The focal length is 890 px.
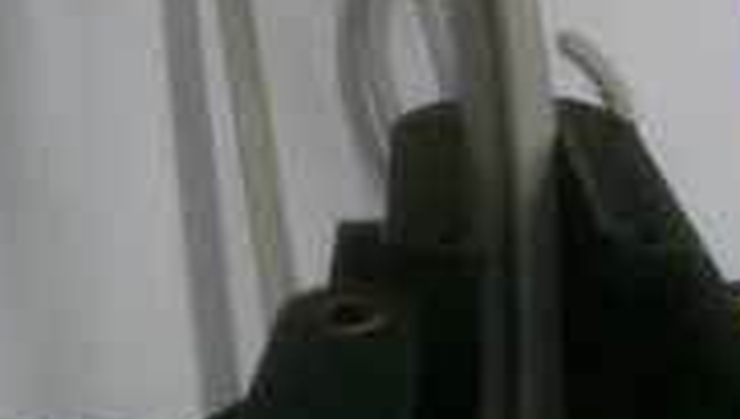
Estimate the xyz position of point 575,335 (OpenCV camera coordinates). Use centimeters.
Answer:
(1.9, 1.2, 8.4)

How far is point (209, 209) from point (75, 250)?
3.7 centimetres

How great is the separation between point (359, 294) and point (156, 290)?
0.165 meters

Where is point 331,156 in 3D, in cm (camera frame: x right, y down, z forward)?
(-1.1, -1.6, 26.9)

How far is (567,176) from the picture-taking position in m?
0.088

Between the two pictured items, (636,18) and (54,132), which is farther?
(636,18)

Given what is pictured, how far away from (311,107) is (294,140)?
0.012 m

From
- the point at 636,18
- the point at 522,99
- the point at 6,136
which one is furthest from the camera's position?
the point at 636,18

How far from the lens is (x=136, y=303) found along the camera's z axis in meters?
0.225

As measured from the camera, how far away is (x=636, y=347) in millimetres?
77

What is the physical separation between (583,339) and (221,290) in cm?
16.8

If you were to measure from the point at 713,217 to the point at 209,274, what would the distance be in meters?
0.239

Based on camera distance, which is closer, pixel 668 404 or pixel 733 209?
pixel 668 404

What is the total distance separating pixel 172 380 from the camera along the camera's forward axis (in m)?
0.226

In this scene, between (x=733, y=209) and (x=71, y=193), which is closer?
(x=71, y=193)

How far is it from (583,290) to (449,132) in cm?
2.7

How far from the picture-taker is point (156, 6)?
9.64 inches

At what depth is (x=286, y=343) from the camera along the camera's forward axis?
0.068 metres

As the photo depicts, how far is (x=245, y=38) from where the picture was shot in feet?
0.848

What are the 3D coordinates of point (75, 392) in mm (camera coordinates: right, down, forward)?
(-67, 41, 212)

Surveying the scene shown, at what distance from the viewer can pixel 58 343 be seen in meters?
0.212

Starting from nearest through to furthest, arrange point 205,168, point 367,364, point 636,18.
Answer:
point 367,364
point 205,168
point 636,18

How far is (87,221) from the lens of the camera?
0.729ft
